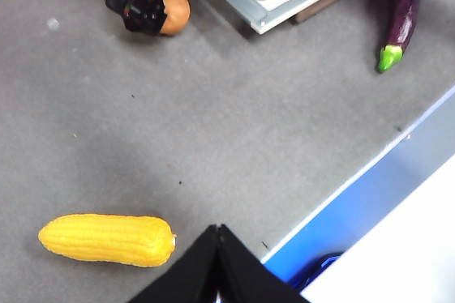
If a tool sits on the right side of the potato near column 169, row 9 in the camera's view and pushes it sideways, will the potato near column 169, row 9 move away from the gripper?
yes
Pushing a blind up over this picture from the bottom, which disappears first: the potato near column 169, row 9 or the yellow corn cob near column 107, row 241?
the yellow corn cob
